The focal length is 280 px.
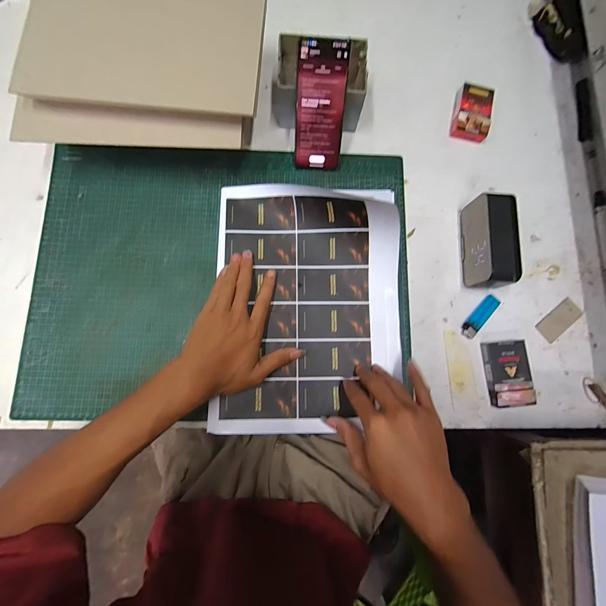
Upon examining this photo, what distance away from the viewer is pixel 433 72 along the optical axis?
53.8cm

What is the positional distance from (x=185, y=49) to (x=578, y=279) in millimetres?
751

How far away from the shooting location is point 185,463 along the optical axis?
0.495m

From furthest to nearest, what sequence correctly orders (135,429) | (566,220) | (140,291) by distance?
(566,220) > (140,291) > (135,429)

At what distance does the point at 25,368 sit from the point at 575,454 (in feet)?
2.526

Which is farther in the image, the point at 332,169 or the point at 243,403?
the point at 332,169

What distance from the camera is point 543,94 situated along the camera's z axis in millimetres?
534

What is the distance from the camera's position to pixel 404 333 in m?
0.444

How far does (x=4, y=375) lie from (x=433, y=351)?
657 mm

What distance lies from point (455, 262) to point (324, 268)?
0.250 metres

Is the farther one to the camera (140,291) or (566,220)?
(566,220)

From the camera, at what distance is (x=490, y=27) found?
556 mm

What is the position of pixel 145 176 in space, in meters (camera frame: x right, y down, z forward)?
(-0.265, -0.213, 0.468)

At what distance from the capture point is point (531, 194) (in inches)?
19.82

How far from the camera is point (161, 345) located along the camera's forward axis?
1.412ft

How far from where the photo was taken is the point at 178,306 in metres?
0.440

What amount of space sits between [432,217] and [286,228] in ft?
0.879

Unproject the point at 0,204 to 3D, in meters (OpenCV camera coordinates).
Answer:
(-0.495, -0.161, 0.455)

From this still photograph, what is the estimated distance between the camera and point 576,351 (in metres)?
0.461

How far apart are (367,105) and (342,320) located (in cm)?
42.1

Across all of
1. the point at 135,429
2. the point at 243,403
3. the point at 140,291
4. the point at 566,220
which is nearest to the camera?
the point at 135,429

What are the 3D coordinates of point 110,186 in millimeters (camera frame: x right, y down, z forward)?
(-319, -193, 462)
